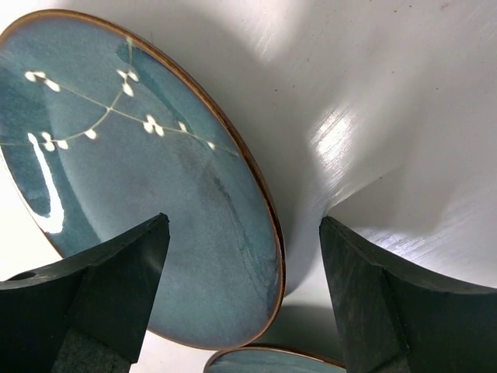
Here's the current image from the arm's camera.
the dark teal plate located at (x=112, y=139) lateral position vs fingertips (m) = left: 0.079
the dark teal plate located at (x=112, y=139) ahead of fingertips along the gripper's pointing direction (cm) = 5.4
